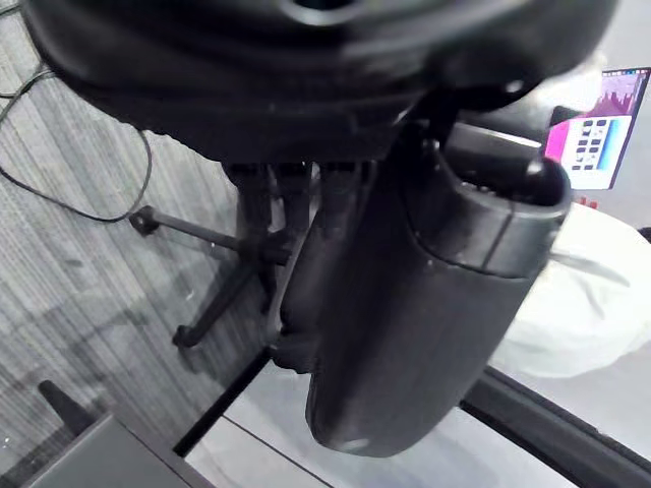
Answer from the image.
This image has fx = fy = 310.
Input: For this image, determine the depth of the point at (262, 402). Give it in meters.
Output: 1.031 meters
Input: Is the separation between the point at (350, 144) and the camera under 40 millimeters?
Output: no
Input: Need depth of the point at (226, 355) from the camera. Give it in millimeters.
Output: 1011 millimeters
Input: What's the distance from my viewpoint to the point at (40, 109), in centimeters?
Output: 54.4 centimeters
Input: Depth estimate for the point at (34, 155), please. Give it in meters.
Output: 0.548 meters
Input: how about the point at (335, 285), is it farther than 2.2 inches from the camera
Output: yes
